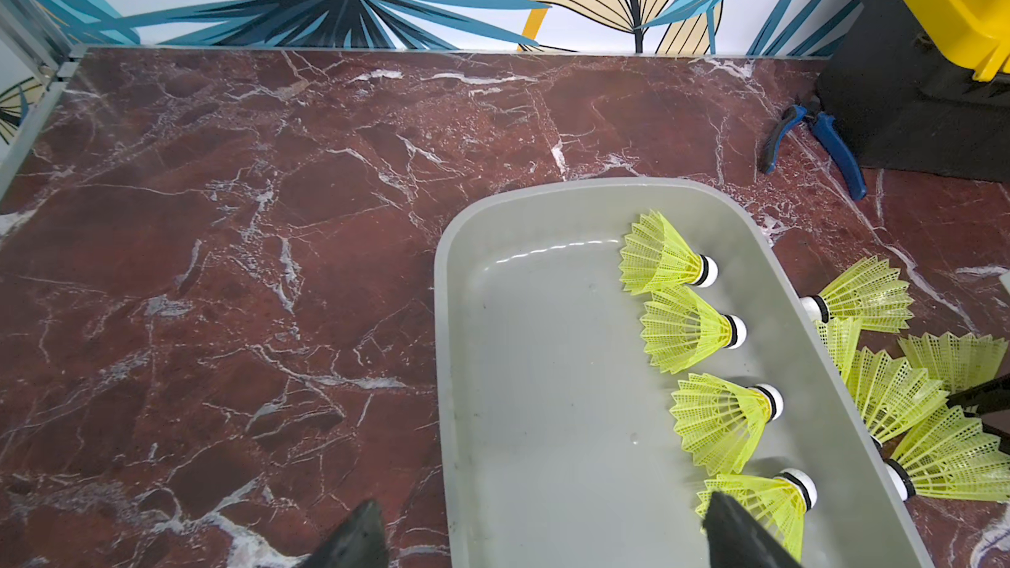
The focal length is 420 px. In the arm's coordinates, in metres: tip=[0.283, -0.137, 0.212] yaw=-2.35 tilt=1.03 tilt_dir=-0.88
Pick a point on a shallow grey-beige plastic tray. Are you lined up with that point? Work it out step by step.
Shallow grey-beige plastic tray: at (577, 541)
Where the gripper would land, going straight down: (494, 537)
Error right in the image ~ 0.054 m
Error up in the image ~ -0.002 m
Image right, in the arm's axes = (cos(yaw), sin(yaw)) = (cos(-2.35), sin(-2.35)) = (-0.703, -0.711)
Image up, in the arm's axes = (-sin(yaw), cos(yaw)) = (0.711, -0.703)
Move = error right * image right + error up * image up = 0.054 * (-0.703, -0.711) + (-0.002) * (0.711, -0.703) = (-0.039, -0.037) m
Target = tip + move = (0.283, -0.137) + (-0.039, -0.037) = (0.244, -0.174) m
Length of the move = sqrt((-0.039)**2 + (-0.037)**2) = 0.054 m
Lined up (within 0.02 m)? 0.054 >= 0.02, so no
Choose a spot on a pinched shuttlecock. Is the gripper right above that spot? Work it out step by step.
Pinched shuttlecock: at (660, 263)
Where the gripper would land, going straight down: (494, 537)
Error right in the image ~ 0.114 m
Error up in the image ~ 0.172 m
Image right, in the arm's axes = (cos(yaw), sin(yaw)) = (cos(-2.35), sin(-2.35)) = (-0.703, -0.711)
Image up, in the arm's axes = (-sin(yaw), cos(yaw)) = (0.711, -0.703)
Move = error right * image right + error up * image up = 0.114 * (-0.703, -0.711) + 0.172 * (0.711, -0.703) = (0.042, -0.202) m
Target = tip + move = (0.283, -0.137) + (0.042, -0.202) = (0.325, -0.339) m
Length of the move = sqrt(0.042**2 + (-0.202)**2) = 0.206 m
Lined up (within 0.02 m)? 0.206 >= 0.02, so no
